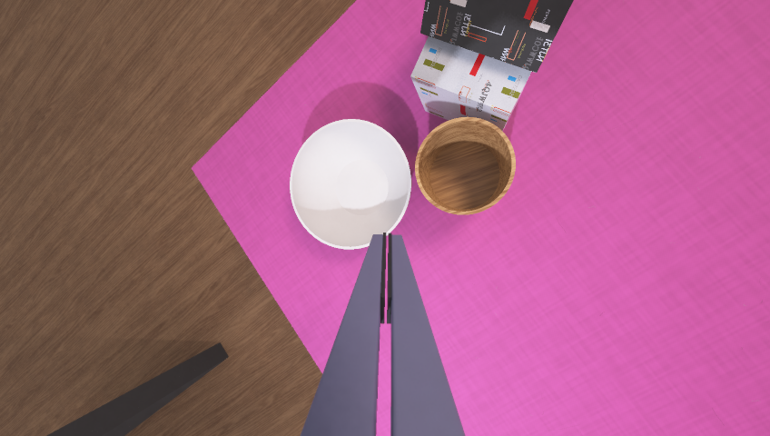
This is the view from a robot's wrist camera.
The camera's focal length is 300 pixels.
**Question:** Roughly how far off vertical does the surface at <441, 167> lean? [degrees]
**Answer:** 90°

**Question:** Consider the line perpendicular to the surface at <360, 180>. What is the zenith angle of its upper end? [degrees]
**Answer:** 0°

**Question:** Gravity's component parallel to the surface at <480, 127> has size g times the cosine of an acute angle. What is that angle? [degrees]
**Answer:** 1°

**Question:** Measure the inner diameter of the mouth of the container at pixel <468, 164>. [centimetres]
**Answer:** 7 cm

